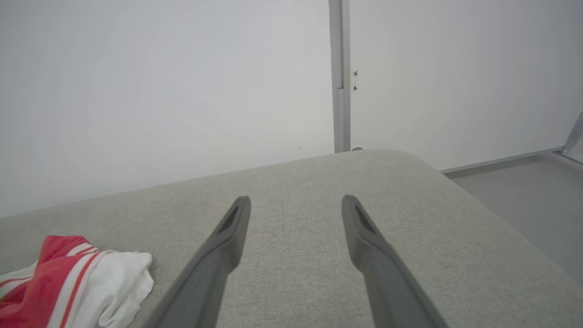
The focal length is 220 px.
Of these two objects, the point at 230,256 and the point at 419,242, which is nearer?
the point at 230,256

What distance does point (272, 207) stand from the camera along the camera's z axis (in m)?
0.34

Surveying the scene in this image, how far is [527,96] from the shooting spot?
2.612 feet

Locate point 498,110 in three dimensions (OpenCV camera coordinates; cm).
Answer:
(76.2, -19.5, 80.3)

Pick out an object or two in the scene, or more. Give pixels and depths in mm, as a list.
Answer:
- garment (109, 277): 217 mm
- grey cushion (319, 182): 389 mm
- white wall (160, 90): 523 mm

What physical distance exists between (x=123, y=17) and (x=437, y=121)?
0.92m

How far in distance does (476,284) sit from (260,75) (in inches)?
21.26

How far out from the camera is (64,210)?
0.42 meters

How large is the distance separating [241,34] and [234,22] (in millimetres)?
28

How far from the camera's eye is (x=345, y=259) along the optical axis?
25.2 centimetres

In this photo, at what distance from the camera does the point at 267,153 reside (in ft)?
2.12

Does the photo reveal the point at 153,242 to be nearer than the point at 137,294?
No

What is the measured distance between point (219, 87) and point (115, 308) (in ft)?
1.53

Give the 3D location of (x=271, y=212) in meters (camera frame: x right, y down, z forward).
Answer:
(-0.027, 0.071, 0.329)

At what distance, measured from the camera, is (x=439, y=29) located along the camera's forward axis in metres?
0.64

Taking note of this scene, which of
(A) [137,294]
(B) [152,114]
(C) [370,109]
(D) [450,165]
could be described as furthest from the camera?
(D) [450,165]

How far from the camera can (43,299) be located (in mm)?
181

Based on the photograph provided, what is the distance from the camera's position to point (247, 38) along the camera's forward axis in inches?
20.20
